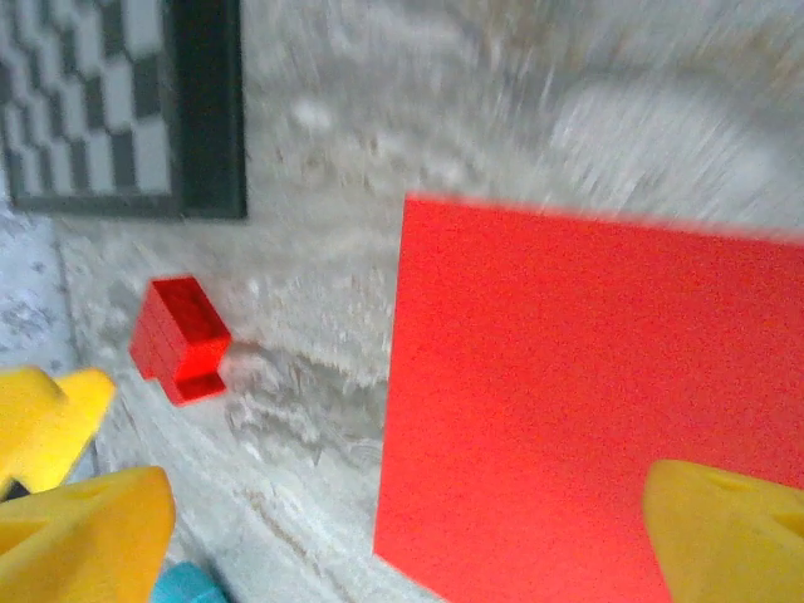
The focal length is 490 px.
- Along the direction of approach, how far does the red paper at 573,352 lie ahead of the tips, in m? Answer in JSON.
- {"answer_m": 0.091}
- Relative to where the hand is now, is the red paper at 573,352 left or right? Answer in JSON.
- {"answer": "right"}
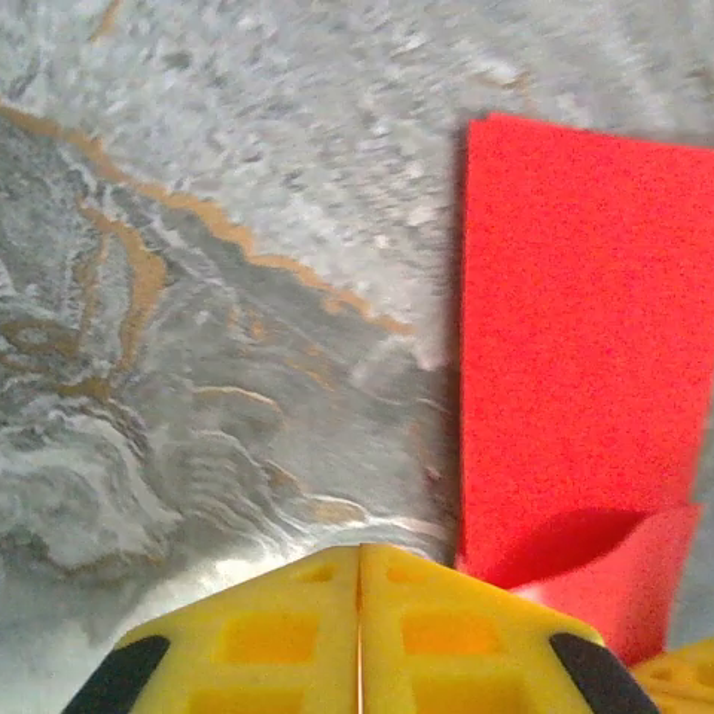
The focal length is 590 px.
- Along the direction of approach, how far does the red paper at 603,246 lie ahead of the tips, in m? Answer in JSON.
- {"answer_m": 0.059}
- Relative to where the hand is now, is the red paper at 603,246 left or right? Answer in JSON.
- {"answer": "right"}
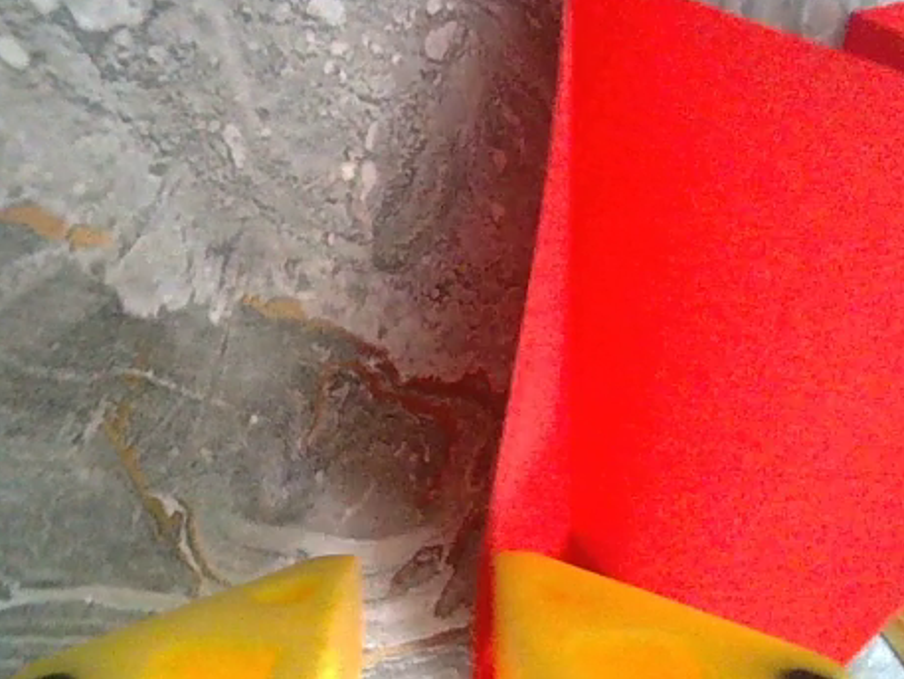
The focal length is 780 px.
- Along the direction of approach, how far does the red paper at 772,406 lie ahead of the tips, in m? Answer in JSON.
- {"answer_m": 0.016}
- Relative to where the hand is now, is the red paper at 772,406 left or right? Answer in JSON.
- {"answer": "right"}
